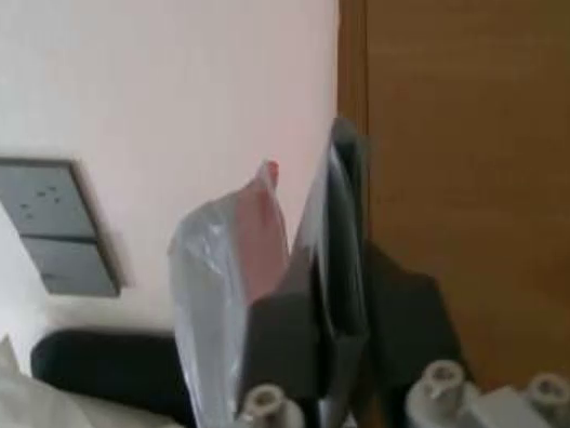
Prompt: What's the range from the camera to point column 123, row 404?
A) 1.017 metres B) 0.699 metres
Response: B

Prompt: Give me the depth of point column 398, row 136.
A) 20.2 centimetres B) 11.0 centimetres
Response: A

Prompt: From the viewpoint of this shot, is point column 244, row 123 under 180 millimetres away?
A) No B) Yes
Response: A

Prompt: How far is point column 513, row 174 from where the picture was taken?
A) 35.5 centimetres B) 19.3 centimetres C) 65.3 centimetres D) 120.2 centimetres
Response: B

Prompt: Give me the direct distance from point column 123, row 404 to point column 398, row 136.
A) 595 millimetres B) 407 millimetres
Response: A

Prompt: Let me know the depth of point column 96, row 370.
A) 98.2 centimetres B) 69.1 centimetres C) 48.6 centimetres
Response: B

